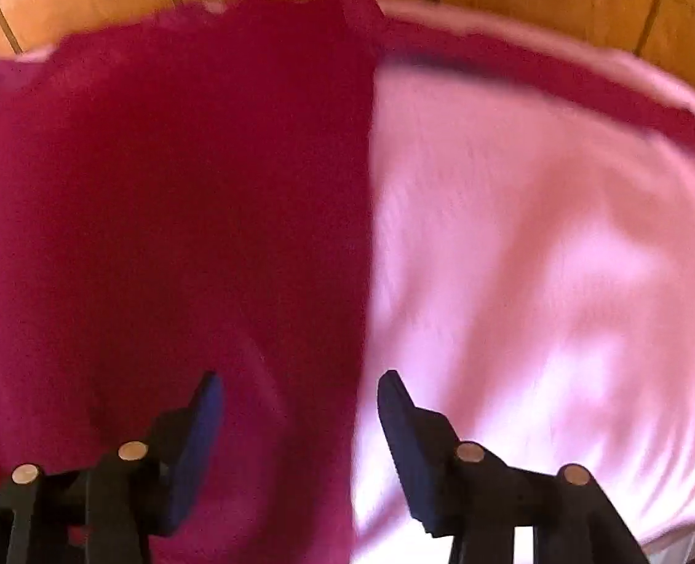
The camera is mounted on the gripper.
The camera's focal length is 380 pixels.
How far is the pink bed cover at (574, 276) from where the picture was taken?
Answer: 177 mm
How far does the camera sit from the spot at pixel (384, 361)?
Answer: 155 mm
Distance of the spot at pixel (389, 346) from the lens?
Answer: 159 mm
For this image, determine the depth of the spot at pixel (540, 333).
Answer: 162 mm
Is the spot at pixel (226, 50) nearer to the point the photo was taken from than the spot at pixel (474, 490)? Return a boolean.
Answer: False
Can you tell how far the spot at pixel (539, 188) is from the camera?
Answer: 205 mm
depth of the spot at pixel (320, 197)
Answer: 186 mm
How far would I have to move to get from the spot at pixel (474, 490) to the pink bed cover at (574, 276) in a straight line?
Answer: 153 mm
